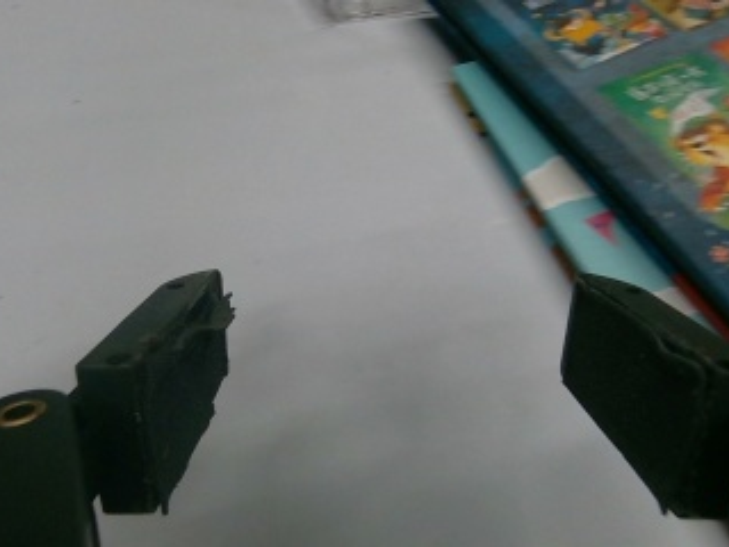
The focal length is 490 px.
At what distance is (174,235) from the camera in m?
0.14

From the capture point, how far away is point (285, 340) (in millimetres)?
128

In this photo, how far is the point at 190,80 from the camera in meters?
0.19

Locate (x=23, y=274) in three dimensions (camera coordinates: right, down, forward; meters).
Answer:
(-0.094, 0.000, 0.132)

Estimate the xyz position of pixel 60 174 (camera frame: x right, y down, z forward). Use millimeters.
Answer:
(-98, -32, 154)

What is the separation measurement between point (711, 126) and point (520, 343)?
0.10 meters

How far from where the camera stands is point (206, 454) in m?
0.11

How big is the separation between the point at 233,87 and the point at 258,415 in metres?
0.13

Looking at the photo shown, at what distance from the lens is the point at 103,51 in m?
0.19

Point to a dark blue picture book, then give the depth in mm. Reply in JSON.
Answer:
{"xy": [707, 126], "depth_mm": 163}

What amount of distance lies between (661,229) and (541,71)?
0.08 metres

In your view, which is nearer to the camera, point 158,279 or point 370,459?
point 370,459

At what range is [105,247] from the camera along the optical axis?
14.0cm

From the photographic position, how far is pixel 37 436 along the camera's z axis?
0.06 meters

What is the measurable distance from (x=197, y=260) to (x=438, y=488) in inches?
3.46

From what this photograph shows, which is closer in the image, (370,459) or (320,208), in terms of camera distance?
(370,459)

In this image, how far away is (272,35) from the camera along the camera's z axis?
20.9 cm

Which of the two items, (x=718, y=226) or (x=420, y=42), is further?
(x=420, y=42)
